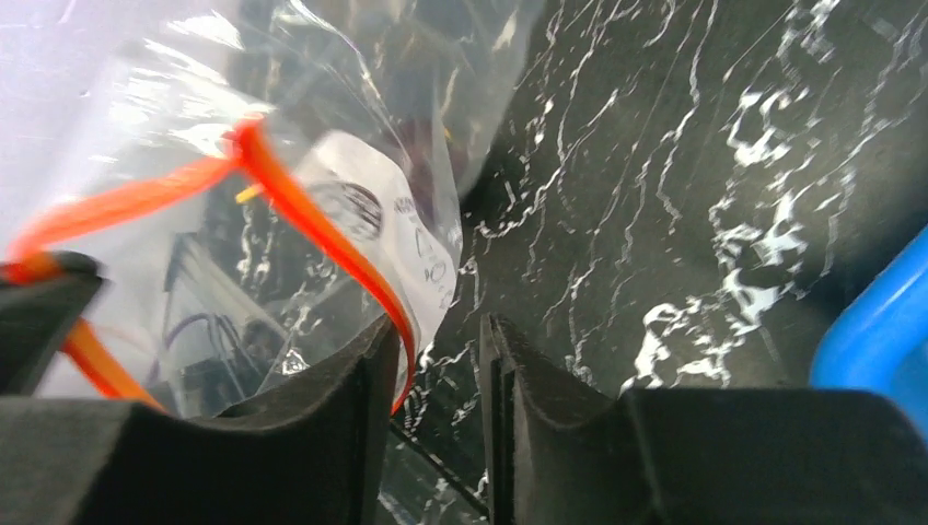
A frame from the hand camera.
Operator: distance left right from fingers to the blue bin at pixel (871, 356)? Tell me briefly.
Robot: Approximately 132mm right.
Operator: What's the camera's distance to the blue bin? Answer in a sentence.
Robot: The camera is 143mm from the blue bin.
